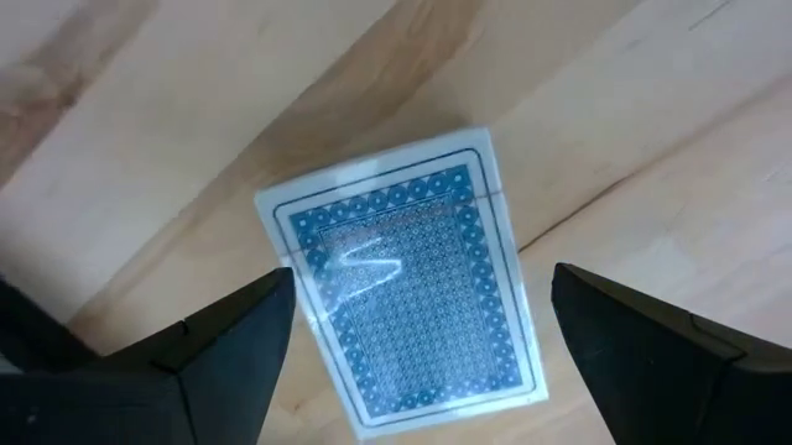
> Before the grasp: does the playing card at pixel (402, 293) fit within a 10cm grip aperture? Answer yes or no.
yes
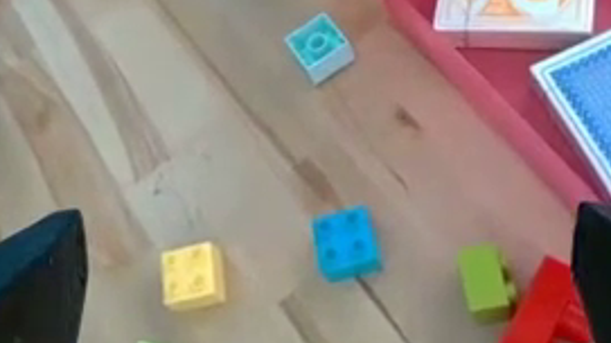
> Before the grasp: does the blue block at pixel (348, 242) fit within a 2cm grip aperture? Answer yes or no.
no
